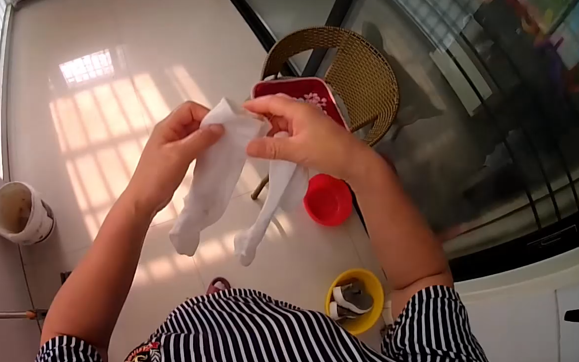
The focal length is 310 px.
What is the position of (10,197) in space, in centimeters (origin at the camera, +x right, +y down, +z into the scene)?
(-123.0, 10.9, 93.9)

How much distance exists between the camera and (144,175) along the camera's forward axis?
0.945 feet

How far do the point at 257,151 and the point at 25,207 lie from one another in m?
1.45

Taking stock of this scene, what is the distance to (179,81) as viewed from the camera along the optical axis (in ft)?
5.09

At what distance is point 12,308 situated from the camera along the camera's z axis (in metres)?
0.87

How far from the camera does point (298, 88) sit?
1.27 meters

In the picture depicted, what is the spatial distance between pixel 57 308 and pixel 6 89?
190.5 centimetres

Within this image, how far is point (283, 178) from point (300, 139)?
0.212 ft

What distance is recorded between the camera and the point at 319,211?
1482mm

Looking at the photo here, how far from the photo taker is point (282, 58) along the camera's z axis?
3.954ft

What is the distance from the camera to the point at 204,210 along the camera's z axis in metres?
0.39

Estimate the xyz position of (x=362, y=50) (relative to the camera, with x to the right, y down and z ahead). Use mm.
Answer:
(322, -512, 1141)

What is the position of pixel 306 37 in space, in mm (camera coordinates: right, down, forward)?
(95, -580, 1156)

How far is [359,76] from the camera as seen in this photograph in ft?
3.84

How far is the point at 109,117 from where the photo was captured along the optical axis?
138.2 centimetres
